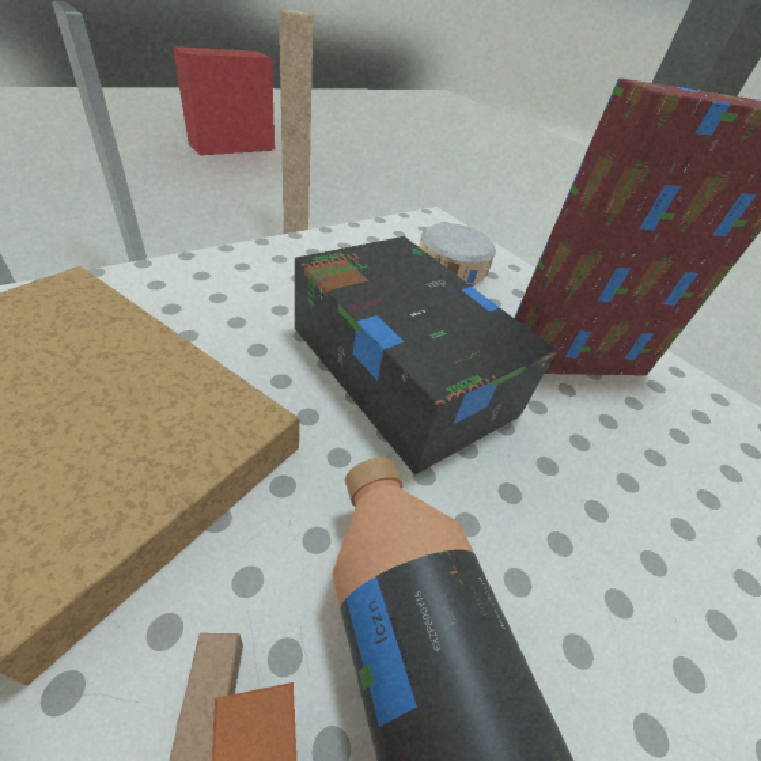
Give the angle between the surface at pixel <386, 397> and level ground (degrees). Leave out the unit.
90
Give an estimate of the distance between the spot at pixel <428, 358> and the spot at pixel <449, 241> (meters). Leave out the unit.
0.249
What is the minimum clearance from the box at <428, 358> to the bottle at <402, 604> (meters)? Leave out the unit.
0.027
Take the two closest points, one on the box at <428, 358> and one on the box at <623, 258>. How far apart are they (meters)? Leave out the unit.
0.035
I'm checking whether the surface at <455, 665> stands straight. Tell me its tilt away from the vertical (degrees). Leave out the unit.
83
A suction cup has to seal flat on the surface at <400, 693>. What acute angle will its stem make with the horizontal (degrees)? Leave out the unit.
44
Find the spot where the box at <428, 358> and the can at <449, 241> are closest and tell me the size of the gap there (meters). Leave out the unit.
0.069
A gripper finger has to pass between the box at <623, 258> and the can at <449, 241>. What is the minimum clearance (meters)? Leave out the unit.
0.102
